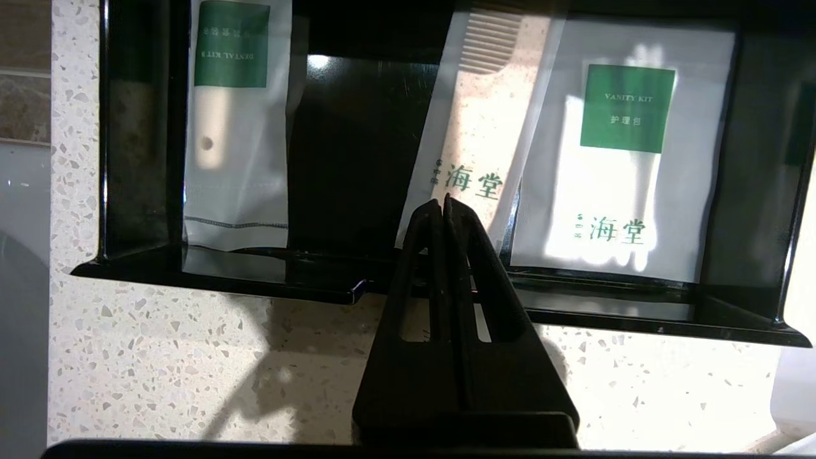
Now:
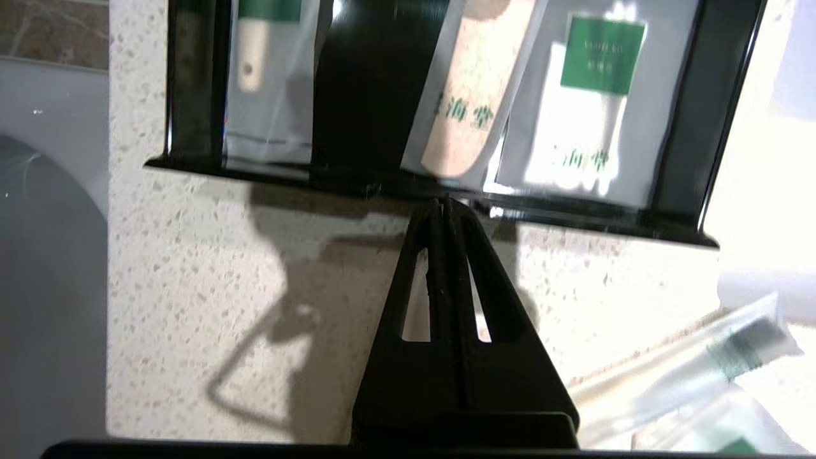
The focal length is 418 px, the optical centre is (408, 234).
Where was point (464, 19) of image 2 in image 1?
[460, 73]
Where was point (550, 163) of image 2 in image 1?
[574, 236]
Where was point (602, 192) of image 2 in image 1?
[638, 267]
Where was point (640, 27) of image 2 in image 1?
[669, 74]
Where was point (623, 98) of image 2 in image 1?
[656, 156]
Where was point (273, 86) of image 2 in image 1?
[238, 162]
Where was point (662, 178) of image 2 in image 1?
[710, 247]
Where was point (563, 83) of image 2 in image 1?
[583, 141]
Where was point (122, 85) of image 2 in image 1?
[65, 165]
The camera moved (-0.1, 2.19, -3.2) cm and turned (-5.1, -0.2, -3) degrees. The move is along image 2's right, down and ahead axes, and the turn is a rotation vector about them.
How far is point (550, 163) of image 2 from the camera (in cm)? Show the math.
Same point in image 1: (574, 236)
Lens distortion: small
Without the rotation = (574, 236) rotated by (5.1, 0.2, 3) degrees = (577, 207)
Disparity in y = 207 - 163 = 44 px
Pixels from centre = 207 - 234 = -27 px
Depth = (focal length * move down - pixels from centre * move ahead) / disparity = (418 * 2.19 - (-27) * (-3.2)) / 44 = (915.42 - 86.4) / 44 = 829.02 / 44 = 18.8 cm
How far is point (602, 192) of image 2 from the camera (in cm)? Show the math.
Same point in image 1: (638, 267)
Lens distortion: small
Without the rotation = (638, 267) rotated by (5.1, 0.2, 3) degrees = (638, 242)
Disparity in y = 242 - 192 = 50 px
Pixels from centre = 242 - 234 = 8 px
Depth = (focal length * move down - pixels from centre * move ahead) / disparity = (418 * 2.19 - 8 * (-3.2)) / 50 = (915.42 - (-25.6)) / 50 = 941.02 / 50 = 18.8 cm
